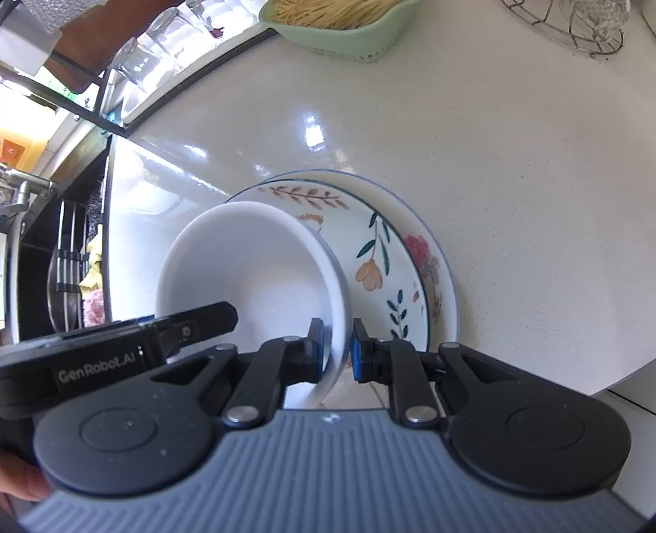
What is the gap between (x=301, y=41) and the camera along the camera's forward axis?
0.764 feet

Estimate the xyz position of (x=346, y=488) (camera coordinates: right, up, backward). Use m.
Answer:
(0.002, -0.037, -0.036)

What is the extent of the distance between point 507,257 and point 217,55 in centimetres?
37.8

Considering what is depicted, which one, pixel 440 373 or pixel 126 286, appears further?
pixel 126 286

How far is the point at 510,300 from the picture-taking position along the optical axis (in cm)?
18.1

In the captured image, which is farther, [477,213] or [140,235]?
[140,235]

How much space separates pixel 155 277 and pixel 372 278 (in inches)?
9.59

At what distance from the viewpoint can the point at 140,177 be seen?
0.323m

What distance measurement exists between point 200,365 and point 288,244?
0.080m

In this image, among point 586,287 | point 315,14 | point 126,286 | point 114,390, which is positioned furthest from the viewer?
point 126,286

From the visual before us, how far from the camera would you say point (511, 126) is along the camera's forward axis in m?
0.197

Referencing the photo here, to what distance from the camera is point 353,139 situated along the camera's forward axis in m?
0.236

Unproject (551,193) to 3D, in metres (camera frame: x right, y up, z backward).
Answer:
(0.169, 0.044, -0.180)

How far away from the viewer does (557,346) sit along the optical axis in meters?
0.164

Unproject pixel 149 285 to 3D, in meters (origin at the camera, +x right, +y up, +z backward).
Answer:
(-0.202, -0.038, -0.288)

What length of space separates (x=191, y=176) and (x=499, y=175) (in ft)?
0.957

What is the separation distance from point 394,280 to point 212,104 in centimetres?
28.7

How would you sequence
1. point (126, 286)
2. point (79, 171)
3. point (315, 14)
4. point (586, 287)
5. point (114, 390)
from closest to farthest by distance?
point (114, 390) < point (586, 287) < point (315, 14) < point (126, 286) < point (79, 171)

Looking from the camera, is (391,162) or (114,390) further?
(391,162)

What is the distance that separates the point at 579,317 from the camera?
161mm

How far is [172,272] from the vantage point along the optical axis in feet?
0.488

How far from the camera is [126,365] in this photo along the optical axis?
0.088 m

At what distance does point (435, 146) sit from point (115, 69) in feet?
1.408
